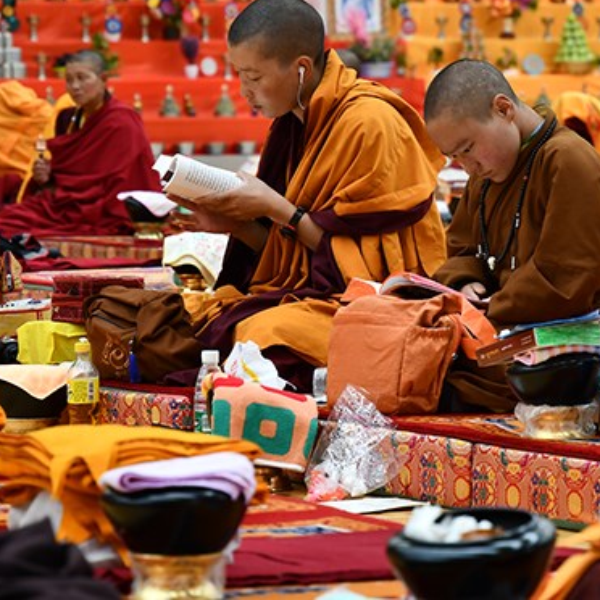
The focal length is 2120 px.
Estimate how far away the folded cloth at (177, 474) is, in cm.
311.1
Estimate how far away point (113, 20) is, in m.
15.914
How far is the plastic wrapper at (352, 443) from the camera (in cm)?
521.5
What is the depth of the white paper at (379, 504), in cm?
502.0
